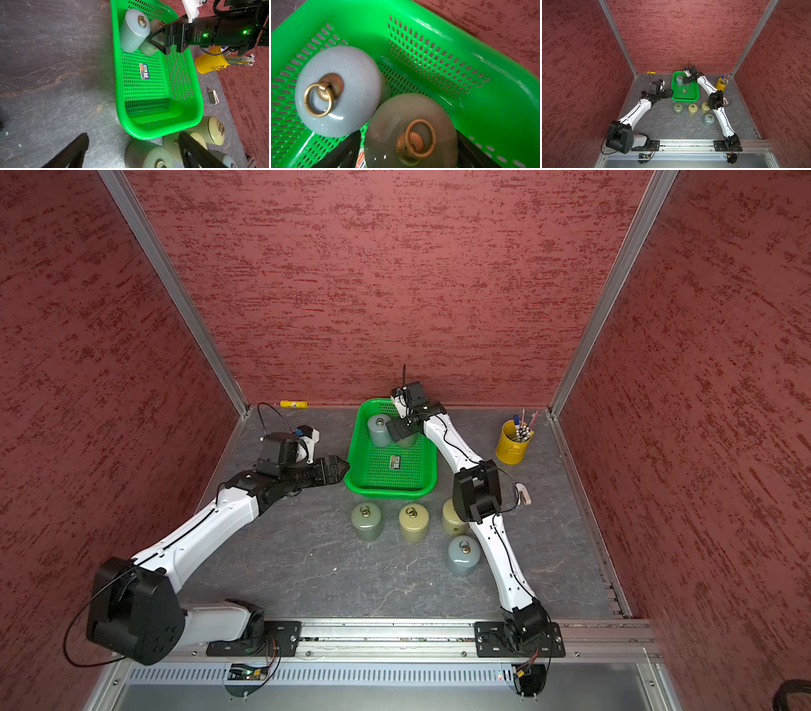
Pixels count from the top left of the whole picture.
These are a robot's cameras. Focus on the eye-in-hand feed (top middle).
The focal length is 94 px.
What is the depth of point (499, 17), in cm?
13.7
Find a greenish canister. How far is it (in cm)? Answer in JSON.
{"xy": [410, 116], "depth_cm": 7.6}
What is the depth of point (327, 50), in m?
0.090
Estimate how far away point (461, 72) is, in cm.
11.0
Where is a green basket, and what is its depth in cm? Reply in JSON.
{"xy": [503, 101], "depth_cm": 9.6}
